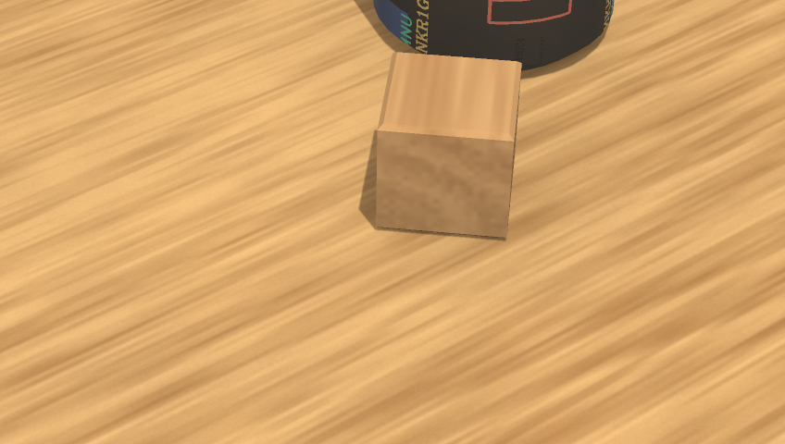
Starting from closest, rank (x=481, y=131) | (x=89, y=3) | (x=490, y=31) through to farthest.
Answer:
(x=481, y=131), (x=490, y=31), (x=89, y=3)

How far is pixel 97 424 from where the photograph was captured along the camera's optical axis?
0.400 meters

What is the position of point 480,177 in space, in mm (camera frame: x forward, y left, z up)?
(438, -22, 11)

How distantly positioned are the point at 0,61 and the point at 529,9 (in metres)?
0.152

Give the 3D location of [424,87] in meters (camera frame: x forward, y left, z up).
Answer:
(0.444, -0.008, 0.034)

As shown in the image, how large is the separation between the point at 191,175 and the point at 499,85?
0.086m

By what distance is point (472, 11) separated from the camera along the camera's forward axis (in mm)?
488

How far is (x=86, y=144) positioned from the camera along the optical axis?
0.479m

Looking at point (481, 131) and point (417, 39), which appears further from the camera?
point (417, 39)

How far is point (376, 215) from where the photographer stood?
450 millimetres

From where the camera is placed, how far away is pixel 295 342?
421 millimetres

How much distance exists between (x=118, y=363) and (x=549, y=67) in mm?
164

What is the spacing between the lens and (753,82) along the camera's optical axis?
506 millimetres

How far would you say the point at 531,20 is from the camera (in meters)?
0.491

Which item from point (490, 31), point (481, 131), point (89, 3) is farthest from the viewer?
point (89, 3)

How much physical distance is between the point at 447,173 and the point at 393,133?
1.7 centimetres

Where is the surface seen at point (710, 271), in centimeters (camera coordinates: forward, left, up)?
(44.3, -7.9, -1.2)

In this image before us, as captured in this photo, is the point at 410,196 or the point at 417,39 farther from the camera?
the point at 417,39

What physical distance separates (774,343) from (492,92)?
93 mm

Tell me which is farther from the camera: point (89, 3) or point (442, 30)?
point (89, 3)

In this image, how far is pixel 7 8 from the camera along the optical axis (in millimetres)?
529

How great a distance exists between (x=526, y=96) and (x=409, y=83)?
6.3 centimetres

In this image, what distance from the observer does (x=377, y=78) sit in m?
0.505
